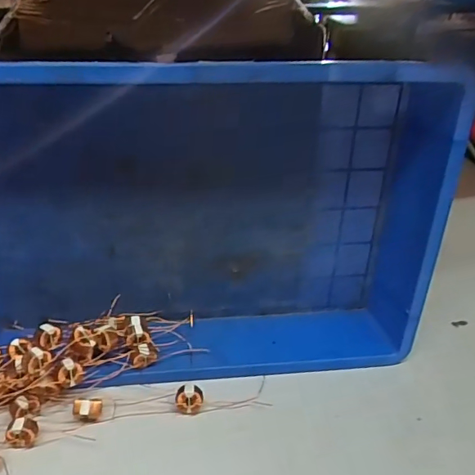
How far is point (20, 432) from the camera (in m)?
0.39
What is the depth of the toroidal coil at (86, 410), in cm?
42.0
